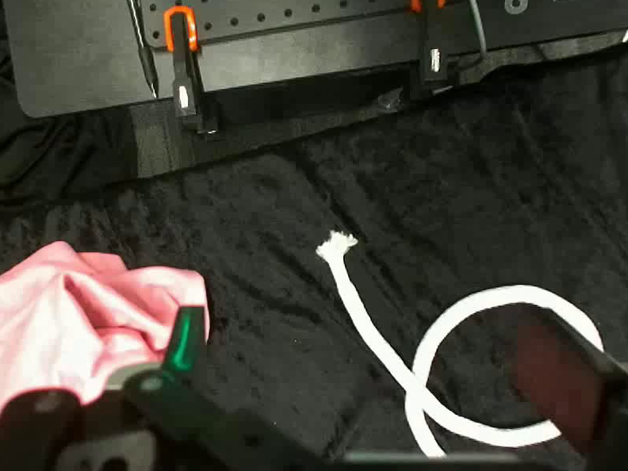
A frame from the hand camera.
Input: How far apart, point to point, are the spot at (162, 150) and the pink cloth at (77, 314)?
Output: about 1034 mm
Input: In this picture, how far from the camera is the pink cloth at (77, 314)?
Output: about 403 mm
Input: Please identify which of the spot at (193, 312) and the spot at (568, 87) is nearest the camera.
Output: the spot at (193, 312)
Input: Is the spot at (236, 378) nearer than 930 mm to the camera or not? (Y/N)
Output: Y
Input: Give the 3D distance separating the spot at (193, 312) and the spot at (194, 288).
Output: about 334 mm
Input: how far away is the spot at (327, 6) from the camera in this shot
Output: about 553 mm
